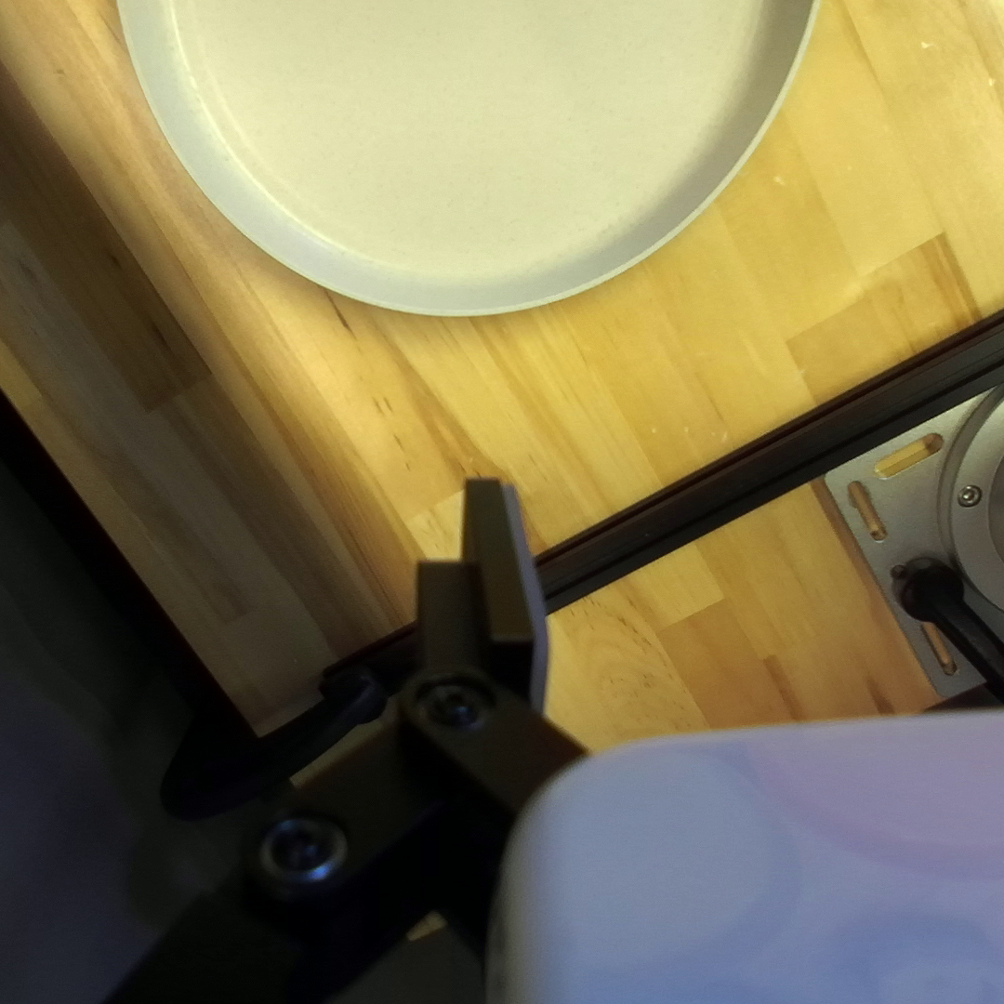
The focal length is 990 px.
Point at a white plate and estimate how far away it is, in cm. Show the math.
Location: (481, 112)
Endpoints: (179, 158), (746, 158)
Size in the image = 746 - 179 = 567 px
True size ~ 21.3 cm
Depth = focal length * true size / size in the image = 990 * 21.3 / 567 = 37.2 cm
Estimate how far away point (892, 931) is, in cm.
6.4
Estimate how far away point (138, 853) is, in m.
0.473
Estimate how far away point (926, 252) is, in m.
0.388
